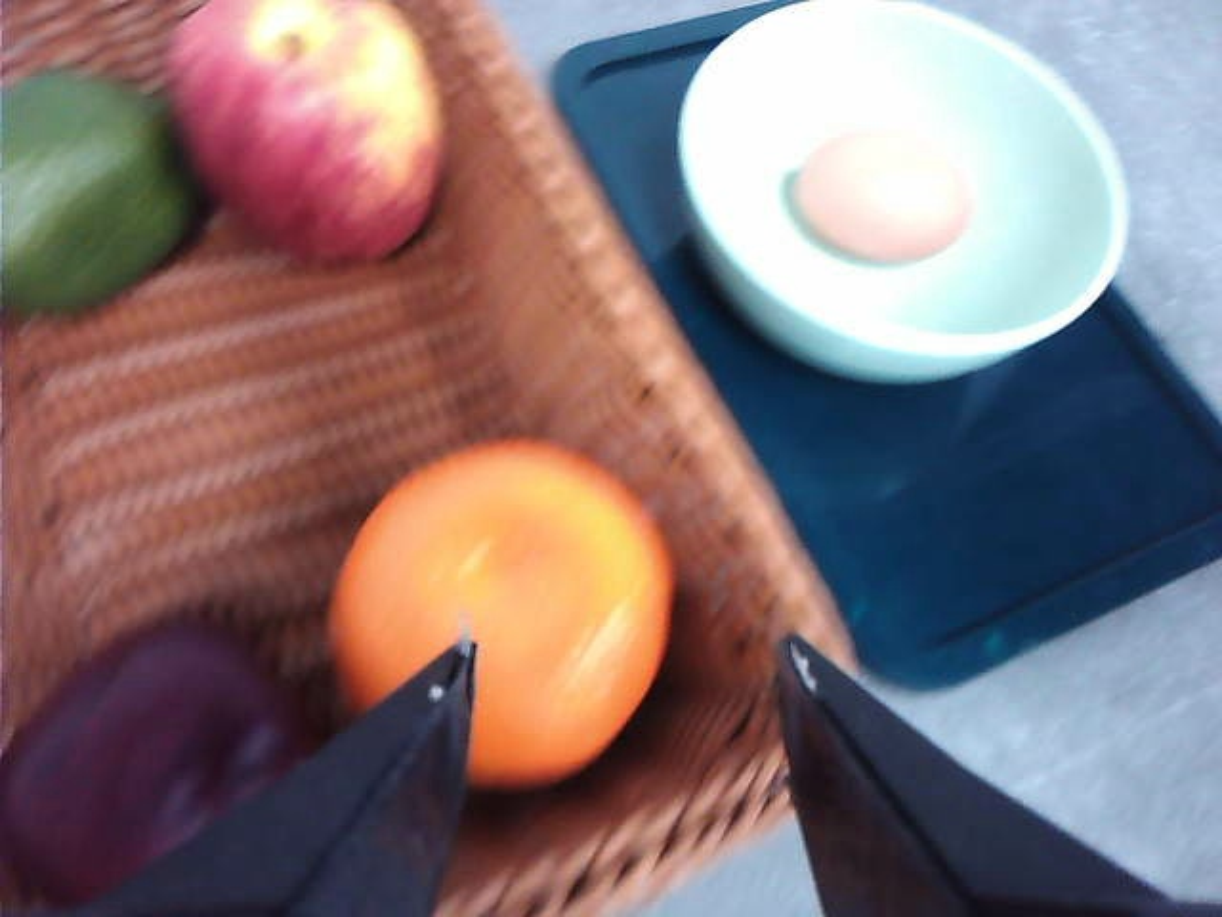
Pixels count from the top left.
Input: Assuming the lens faces south, is the egg at pixel (881, 195) west or east of the red apple at pixel (316, 119)?
Output: West.
Input: If the photo is rotated 180 degrees, on which side of the egg at pixel (881, 195) does the red apple at pixel (316, 119) appear, right or left?
Output: Right.
